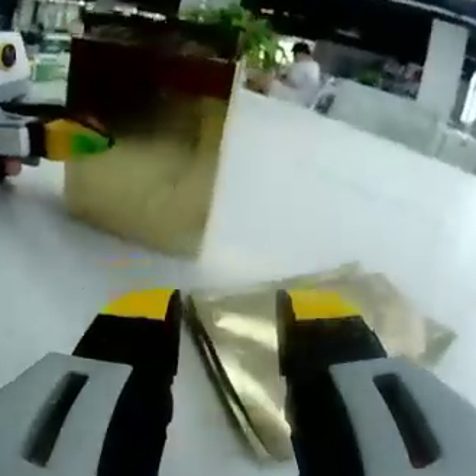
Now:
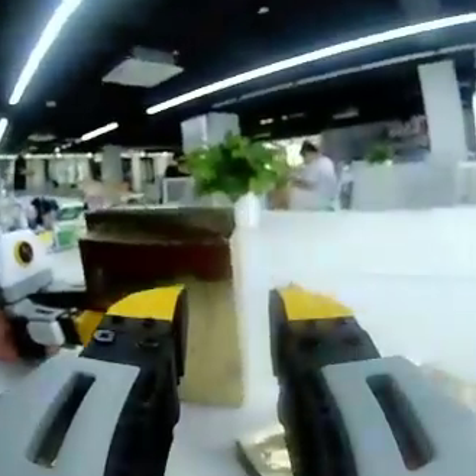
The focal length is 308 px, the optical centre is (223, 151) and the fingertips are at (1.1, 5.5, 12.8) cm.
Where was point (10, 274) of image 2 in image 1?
out of view
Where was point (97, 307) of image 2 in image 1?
[77, 118]
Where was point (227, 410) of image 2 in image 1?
[180, 263]
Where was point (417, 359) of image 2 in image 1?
[369, 268]
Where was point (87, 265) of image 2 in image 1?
[74, 68]
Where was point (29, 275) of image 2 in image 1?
[6, 81]
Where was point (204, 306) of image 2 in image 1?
[187, 143]
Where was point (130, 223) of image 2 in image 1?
[130, 32]
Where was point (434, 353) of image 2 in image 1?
[382, 264]
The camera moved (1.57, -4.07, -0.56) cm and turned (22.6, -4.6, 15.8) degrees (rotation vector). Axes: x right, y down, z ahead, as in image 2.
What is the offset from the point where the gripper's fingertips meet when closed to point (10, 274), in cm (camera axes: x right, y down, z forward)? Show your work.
Same point in image 1: out of view, so can't triangulate
Depth by eye ≈ 21.9 cm
Right of the camera ≈ -19.9 cm
Down from the camera ≈ 11.5 cm
Offset = (right, down, depth) - fingertips = (-19.9, 11.5, 21.9) - (1.1, 5.5, 12.8) = (-21.0, 6.0, 9.1) cm
Between the fingers? no
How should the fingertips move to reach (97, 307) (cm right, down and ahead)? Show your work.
Same point in image 1: (77, 118)
Lens distortion: too large to triangulate
Depth by eye ≈ 22.0 cm
Right of the camera ≈ -10.7 cm
Down from the camera ≈ 13.2 cm
Offset = (right, down, depth) - fingertips = (-10.7, 13.2, 22.0) - (1.1, 5.5, 12.8) = (-11.8, 7.7, 9.2) cm
Between the fingers? no
